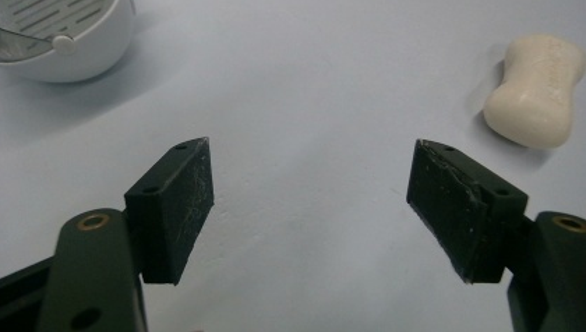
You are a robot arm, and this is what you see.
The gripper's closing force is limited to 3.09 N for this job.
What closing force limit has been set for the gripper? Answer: The closing force limit is 3.09 N.
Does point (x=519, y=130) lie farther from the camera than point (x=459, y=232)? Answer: Yes
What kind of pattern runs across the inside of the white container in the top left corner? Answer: Parallel slots
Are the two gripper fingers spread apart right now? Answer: Yes, they are apart.
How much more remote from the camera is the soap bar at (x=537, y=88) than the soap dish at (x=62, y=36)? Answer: About 2.8 centimeters
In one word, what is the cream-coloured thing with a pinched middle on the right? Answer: Soap
